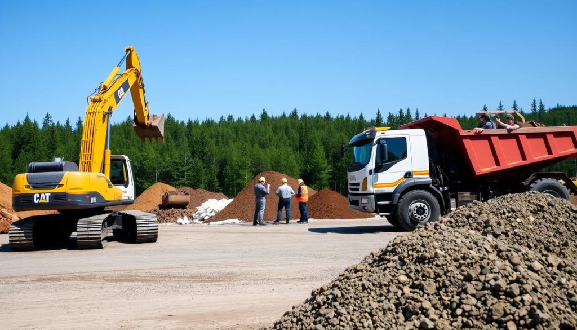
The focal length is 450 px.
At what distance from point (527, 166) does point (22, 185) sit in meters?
12.8

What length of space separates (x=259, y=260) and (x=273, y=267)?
88 centimetres

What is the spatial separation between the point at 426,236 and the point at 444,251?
0.43 m

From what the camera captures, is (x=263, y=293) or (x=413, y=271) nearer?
(x=413, y=271)

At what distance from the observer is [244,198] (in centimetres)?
2136

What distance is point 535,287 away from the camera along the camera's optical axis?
356 cm

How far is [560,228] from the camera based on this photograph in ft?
19.2

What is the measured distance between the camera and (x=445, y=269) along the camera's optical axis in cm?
386

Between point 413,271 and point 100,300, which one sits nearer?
point 413,271

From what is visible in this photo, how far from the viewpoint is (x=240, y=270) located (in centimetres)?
786

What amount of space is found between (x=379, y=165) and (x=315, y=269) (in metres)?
5.07

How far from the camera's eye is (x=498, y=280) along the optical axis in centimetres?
357

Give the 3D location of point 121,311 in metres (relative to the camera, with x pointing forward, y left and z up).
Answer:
(5.43, 2.01, -1.77)

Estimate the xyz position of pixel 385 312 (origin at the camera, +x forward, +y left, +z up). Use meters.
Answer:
(3.58, -0.77, -1.17)

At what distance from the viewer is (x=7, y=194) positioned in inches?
751

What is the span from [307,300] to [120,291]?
11.5ft

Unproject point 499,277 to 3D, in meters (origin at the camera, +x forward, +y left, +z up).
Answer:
(3.60, -1.69, -0.90)

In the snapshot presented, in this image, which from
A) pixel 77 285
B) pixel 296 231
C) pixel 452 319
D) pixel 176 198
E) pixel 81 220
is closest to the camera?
pixel 452 319

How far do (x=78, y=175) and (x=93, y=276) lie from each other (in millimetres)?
3416

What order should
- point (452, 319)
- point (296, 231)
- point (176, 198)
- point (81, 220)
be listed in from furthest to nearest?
point (176, 198) → point (296, 231) → point (81, 220) → point (452, 319)

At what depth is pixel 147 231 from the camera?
462 inches

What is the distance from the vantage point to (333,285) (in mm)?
4219

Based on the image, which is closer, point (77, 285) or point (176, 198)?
point (77, 285)
